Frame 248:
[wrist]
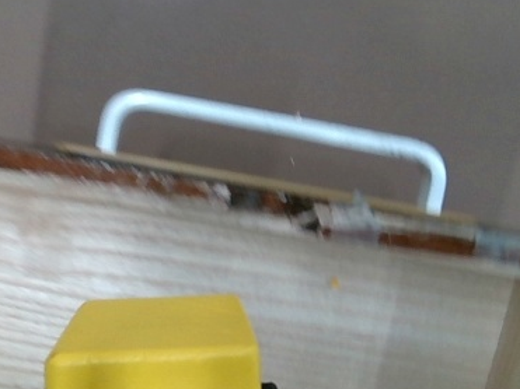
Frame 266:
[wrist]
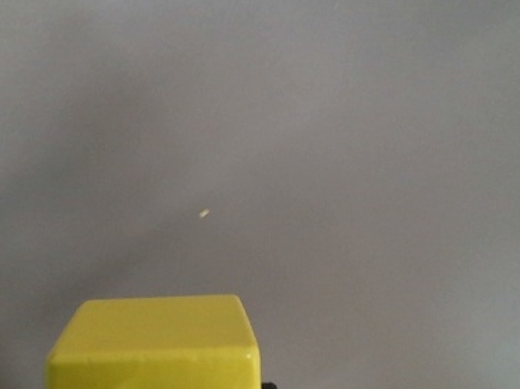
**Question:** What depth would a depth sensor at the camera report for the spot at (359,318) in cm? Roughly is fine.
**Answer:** 48

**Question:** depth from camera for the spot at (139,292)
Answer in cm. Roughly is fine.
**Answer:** 44

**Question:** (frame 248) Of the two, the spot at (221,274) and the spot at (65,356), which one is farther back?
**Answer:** spot at (221,274)

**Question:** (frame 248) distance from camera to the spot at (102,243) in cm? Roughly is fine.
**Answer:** 28

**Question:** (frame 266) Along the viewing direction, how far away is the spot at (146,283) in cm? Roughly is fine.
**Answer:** 44

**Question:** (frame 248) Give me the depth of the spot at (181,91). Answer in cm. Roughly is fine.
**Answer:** 38

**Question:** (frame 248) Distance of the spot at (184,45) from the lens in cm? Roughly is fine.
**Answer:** 38

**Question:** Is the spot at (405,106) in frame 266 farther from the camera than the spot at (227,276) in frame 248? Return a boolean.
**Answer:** true

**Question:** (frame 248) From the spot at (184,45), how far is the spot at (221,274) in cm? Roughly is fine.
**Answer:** 17

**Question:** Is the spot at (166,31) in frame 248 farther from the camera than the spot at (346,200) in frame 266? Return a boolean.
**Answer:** false

